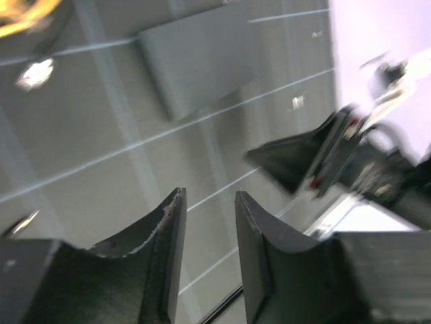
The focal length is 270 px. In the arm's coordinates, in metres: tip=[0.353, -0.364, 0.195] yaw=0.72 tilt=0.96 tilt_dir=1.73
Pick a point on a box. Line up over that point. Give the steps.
Box: pixel (196, 60)
Spot straight below the gripper: (112, 166)
Offset right in the image ≈ 0.091 m
Offset up in the image ≈ 0.120 m
Image right, in the arm's axes = (cos(yaw), sin(yaw)) = (cos(0.72), sin(0.72)) = (0.752, 0.659)
Image up, in the arm's axes = (-sin(yaw), cos(yaw)) = (-0.659, 0.752)
Move = offset right × image right + offset up × image up = 0.091 × (0.752, 0.659) + 0.120 × (-0.659, 0.752) = (-0.011, 0.150) m
New position = tip + move = (0.353, -0.364) + (-0.011, 0.150) = (0.342, -0.214) m
Distance to move = √((-0.011)² + 0.150²) = 0.150 m
Lined up already (within 0.02 m)? 0.150 ≥ 0.02, so no
